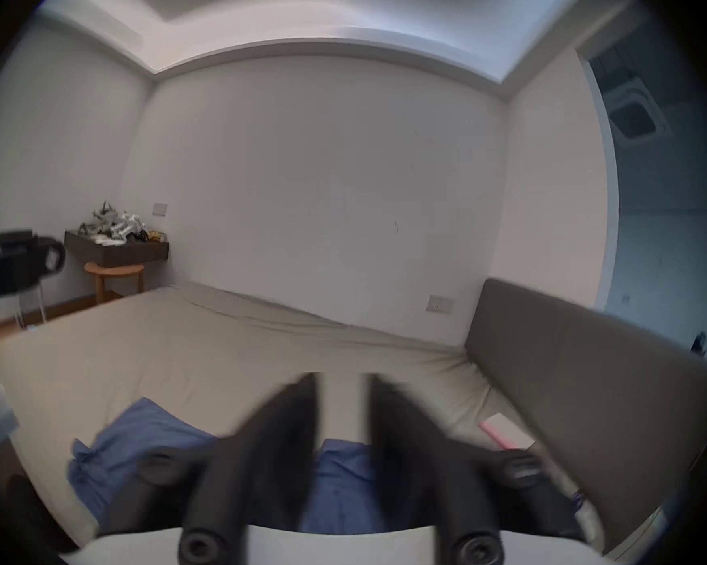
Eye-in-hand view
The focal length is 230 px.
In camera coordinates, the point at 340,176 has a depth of 1.28m.
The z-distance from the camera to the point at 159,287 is 1.44m.
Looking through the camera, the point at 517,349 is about 0.87m away.
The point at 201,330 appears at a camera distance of 0.85m.
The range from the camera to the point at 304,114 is 1.21m.
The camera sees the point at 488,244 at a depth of 1.32m.
